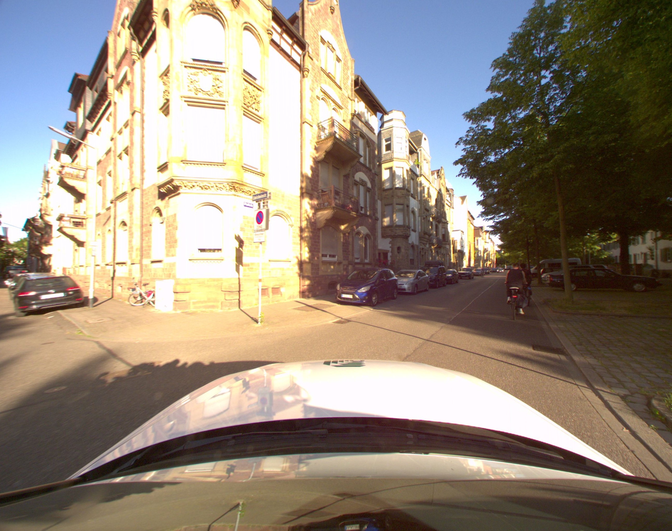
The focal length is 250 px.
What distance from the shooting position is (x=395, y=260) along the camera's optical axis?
24241 millimetres

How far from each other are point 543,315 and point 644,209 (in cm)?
1179

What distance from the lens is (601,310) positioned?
8675mm

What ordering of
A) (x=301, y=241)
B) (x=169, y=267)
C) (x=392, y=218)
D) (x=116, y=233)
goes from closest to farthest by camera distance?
(x=169, y=267), (x=301, y=241), (x=116, y=233), (x=392, y=218)

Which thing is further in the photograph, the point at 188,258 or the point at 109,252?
the point at 109,252

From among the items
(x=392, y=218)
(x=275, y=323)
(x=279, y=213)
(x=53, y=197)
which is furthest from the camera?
(x=53, y=197)

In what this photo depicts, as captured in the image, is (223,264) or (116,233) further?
(116,233)

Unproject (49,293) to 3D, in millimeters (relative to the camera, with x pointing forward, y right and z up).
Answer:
(9216, -10685, -1049)

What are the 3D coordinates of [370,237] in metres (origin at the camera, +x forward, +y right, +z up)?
(18.62, 2.18, 1.95)

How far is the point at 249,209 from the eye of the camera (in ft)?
33.0

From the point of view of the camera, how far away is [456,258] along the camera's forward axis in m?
46.7

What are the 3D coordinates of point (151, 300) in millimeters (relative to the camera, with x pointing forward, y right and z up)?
(9815, -7401, -1397)

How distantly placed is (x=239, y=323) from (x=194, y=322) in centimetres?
138

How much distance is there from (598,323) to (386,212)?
1887cm

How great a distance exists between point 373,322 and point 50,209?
4983 cm

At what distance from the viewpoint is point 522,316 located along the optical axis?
7736 mm

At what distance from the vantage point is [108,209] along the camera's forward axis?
15.3m

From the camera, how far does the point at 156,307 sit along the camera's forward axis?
9.25 m

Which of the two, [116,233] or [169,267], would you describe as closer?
[169,267]

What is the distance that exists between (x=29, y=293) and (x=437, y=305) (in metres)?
15.4

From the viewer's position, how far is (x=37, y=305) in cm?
903

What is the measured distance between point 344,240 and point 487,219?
46.8 ft

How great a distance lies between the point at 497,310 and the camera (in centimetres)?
963
